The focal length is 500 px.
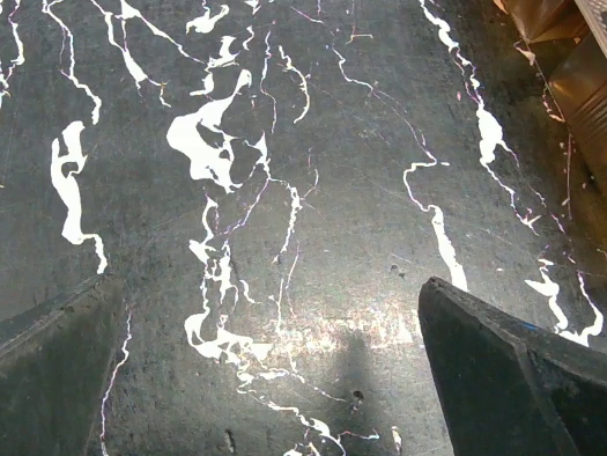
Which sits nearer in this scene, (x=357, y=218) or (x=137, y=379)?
(x=137, y=379)

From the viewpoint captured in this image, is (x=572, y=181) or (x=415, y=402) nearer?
(x=415, y=402)

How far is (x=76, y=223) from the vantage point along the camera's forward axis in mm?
183

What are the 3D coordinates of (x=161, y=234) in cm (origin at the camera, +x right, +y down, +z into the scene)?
(-5.4, 0.2, 18.6)

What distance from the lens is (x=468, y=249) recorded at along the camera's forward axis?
203mm

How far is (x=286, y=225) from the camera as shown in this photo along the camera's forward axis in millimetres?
195

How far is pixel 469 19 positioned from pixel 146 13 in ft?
0.510

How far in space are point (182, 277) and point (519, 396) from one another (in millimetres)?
123

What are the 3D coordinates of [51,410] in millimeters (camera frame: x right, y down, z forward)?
(-52, 38, 101)

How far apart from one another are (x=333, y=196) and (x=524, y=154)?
9.0 centimetres

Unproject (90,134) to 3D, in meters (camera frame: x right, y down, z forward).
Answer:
(-0.086, -0.037, 0.196)

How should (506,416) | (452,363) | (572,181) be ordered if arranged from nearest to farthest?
(506,416)
(452,363)
(572,181)

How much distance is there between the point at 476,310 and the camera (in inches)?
4.48

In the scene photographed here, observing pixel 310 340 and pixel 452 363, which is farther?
pixel 310 340

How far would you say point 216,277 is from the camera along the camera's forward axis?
184 millimetres

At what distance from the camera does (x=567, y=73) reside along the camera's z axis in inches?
8.31

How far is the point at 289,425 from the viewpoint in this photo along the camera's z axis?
17.0 cm

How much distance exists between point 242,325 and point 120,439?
0.177 feet

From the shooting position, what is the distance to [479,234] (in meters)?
0.206

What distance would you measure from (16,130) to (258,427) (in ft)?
0.483

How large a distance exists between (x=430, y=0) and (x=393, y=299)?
0.154 meters

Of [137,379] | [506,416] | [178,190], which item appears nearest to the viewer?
[506,416]

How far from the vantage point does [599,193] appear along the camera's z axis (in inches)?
8.72
